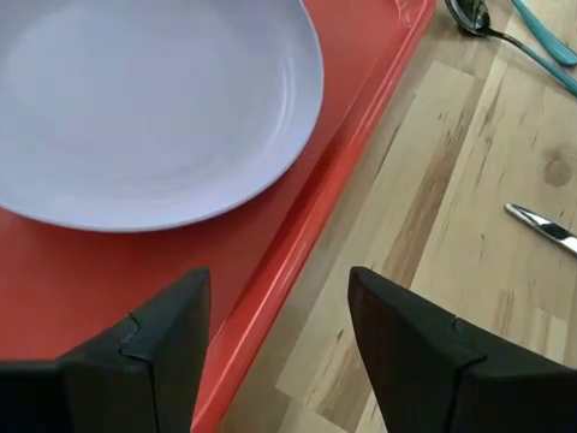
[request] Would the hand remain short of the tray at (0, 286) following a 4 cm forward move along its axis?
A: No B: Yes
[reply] B
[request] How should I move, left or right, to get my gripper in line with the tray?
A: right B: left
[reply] B
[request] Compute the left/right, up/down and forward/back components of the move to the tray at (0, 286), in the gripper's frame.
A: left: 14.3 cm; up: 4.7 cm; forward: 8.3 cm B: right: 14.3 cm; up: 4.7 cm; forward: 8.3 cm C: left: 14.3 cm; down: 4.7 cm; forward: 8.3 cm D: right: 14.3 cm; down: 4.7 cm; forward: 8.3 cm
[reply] C
